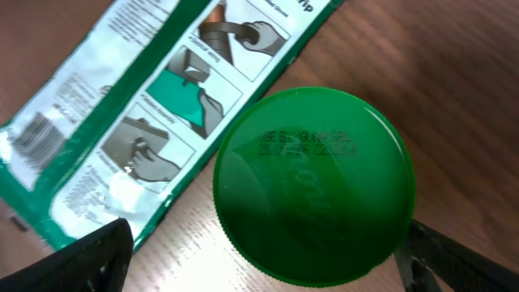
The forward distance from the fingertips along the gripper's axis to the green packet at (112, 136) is 0.087 metres.
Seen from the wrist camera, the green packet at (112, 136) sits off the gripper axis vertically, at 0.004 metres up.
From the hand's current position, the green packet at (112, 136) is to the left.
